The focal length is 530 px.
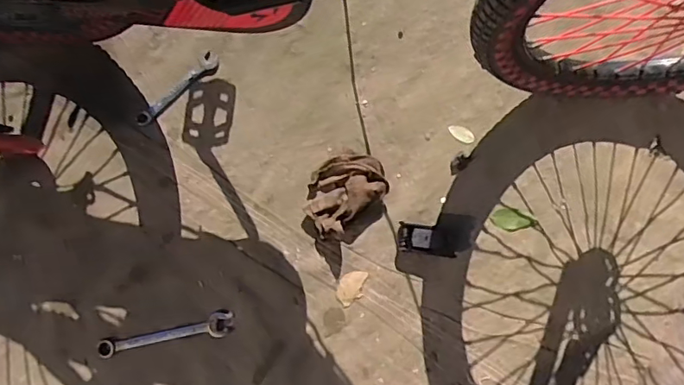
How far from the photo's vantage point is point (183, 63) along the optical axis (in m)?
0.76

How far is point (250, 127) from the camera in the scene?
75.7 centimetres

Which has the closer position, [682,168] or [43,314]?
[43,314]

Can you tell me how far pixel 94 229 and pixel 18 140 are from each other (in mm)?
151

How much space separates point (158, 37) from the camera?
75.2 cm

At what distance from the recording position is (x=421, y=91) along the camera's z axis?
773mm

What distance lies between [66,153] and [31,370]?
30.5 centimetres

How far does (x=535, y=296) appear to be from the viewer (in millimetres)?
770

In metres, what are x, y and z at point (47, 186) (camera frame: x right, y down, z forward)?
(-0.407, -0.008, 0.727)

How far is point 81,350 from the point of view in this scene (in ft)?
2.40

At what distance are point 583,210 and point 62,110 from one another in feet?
2.49

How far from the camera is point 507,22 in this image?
52.0 centimetres

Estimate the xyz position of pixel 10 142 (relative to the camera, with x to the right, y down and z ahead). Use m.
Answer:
(-0.435, -0.065, 0.692)

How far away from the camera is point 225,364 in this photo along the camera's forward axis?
0.75m

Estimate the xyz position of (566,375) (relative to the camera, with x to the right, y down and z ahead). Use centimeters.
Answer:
(32.5, 26.5, 76.4)

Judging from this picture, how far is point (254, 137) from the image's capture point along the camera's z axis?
75.7 cm

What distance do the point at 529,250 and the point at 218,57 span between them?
1.741 ft

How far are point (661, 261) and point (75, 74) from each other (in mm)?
881

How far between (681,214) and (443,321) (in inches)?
15.22
